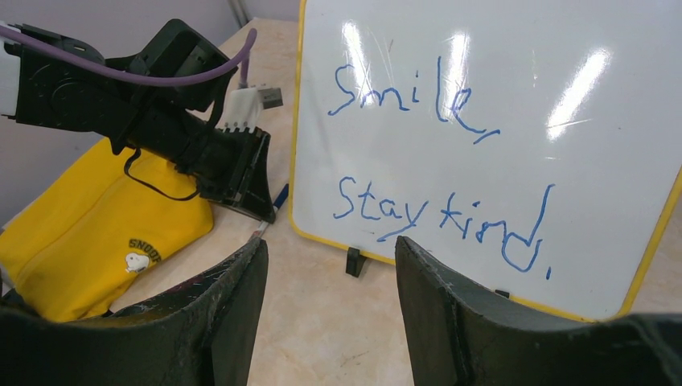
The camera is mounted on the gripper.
Seen from the camera, point column 577, row 30 lies at a depth of 26.6 centimeters.
The depth of point column 567, row 217 is 30.0 centimeters.
Out of point column 108, row 126 and point column 236, row 145, closest to the camera is point column 108, row 126.
In camera coordinates, point column 581, row 224 has a depth of 29.7 centimeters.
Between point column 581, row 224 and point column 531, row 67, the distance is 14.0 centimeters.
From where the picture was taken, point column 531, row 67 is about 28.5 centimeters away.
